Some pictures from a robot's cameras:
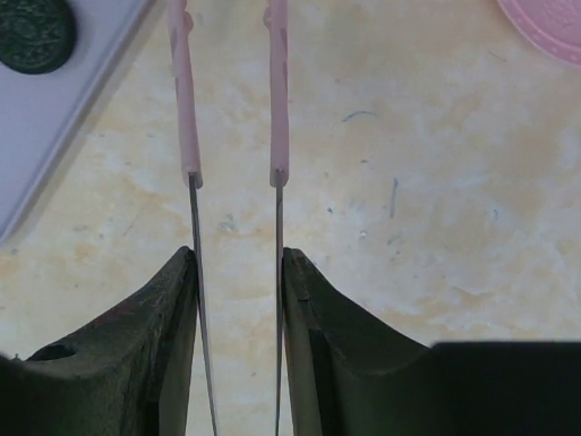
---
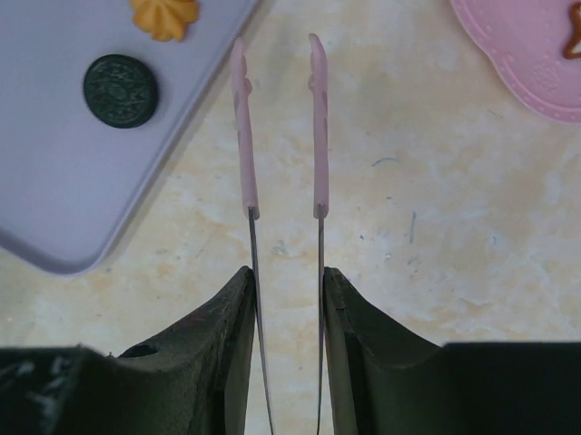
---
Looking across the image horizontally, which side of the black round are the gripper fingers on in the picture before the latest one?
Right

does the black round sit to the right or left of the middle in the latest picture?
Left

